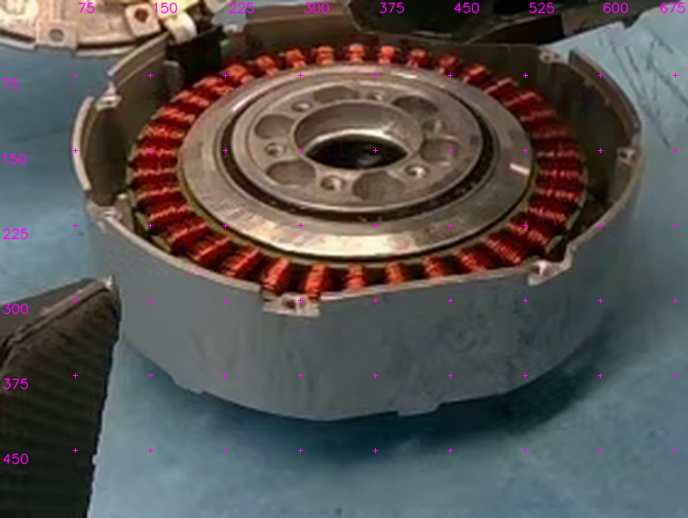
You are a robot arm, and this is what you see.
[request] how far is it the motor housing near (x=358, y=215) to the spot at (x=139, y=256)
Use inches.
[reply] roughly 1.4 in
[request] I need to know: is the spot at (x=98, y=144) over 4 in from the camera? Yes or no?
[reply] yes
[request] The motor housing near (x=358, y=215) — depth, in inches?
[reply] roughly 6.0 in
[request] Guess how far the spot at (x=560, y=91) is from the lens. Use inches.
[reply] roughly 7.0 in
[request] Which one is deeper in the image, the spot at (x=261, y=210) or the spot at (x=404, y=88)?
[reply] the spot at (x=404, y=88)
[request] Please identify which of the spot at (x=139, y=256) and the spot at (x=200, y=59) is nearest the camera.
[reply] the spot at (x=139, y=256)
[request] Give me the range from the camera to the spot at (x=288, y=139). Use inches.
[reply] roughly 6.5 in
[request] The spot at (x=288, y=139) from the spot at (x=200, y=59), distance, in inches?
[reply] roughly 1.3 in
